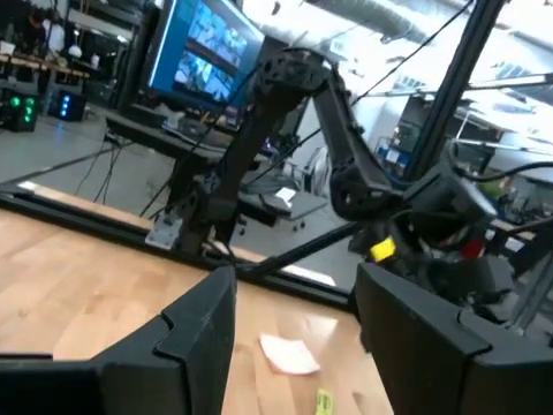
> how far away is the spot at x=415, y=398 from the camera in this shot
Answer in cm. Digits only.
7.6
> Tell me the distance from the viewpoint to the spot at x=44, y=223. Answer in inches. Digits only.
25.6
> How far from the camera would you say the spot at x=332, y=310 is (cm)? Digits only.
75.4
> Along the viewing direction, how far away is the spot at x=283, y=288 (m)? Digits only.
0.747
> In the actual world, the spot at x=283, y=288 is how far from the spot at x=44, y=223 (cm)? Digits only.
46.4
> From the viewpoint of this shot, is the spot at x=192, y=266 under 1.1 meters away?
Yes
